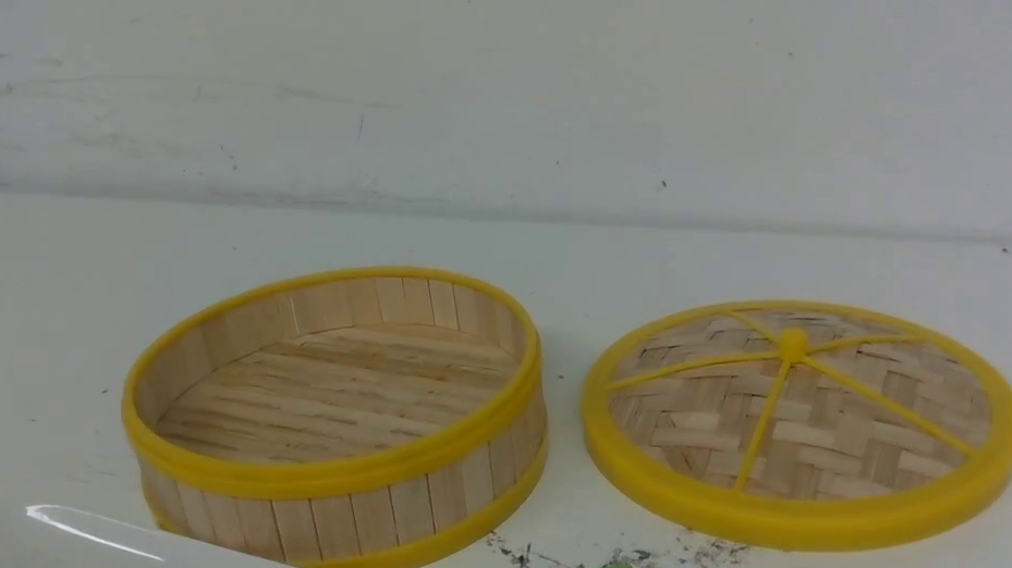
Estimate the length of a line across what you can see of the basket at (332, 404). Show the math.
Real size ≈ 19.8 cm
Edge pixels: (140, 467), (541, 387)
Size in pixels = sqrt((541 - 140)^2 + (467 - 387)^2) = 409 px
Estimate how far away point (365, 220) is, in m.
0.876
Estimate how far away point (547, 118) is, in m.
0.784
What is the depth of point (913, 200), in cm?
70.6
